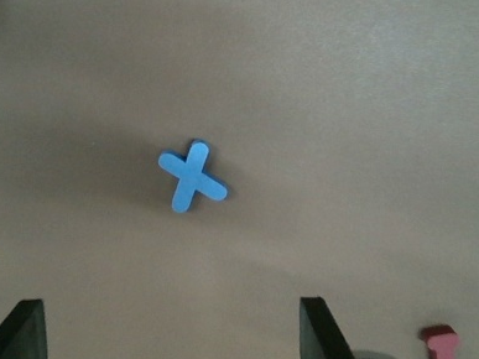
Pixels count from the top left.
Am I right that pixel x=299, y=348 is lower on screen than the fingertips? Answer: Yes.
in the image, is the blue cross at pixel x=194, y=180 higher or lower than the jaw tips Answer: Higher.
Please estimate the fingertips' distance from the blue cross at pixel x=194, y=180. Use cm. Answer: 8.8 centimetres.
